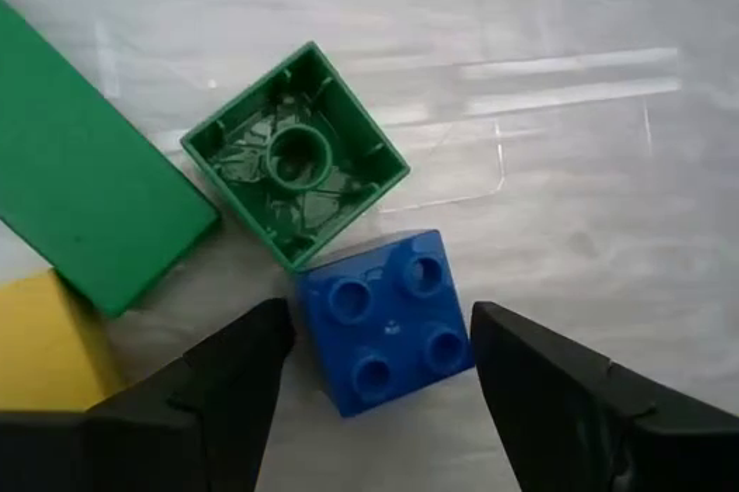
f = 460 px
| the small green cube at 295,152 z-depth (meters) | 0.096 |
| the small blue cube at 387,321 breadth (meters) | 0.032 |
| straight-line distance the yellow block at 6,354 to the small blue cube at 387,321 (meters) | 0.072 |
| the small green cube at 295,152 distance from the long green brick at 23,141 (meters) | 0.050 |
